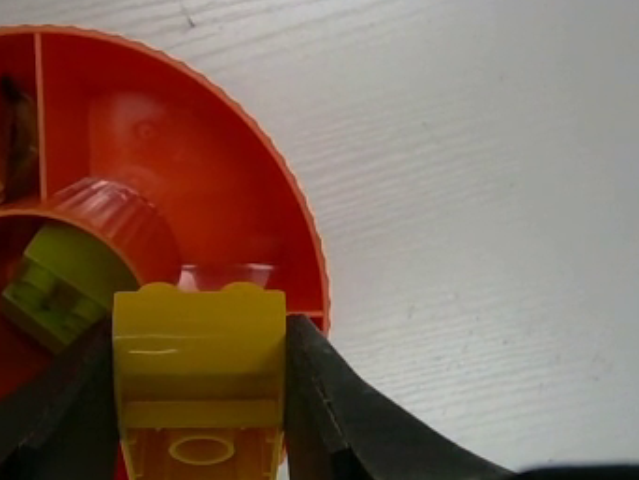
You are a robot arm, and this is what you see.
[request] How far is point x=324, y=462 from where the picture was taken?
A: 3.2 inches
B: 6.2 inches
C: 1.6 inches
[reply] A: 3.2 inches
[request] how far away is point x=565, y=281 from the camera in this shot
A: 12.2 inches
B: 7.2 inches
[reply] A: 12.2 inches
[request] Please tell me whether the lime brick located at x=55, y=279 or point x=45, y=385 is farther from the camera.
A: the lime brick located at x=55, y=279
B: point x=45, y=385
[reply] A: the lime brick located at x=55, y=279
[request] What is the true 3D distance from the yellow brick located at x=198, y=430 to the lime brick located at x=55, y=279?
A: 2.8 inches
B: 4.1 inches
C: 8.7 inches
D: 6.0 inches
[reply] A: 2.8 inches
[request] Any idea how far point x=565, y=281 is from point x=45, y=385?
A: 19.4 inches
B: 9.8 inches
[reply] B: 9.8 inches
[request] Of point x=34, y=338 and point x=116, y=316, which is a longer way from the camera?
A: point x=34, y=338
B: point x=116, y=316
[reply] A: point x=34, y=338
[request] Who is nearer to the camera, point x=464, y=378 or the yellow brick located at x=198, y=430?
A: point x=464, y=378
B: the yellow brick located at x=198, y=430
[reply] B: the yellow brick located at x=198, y=430
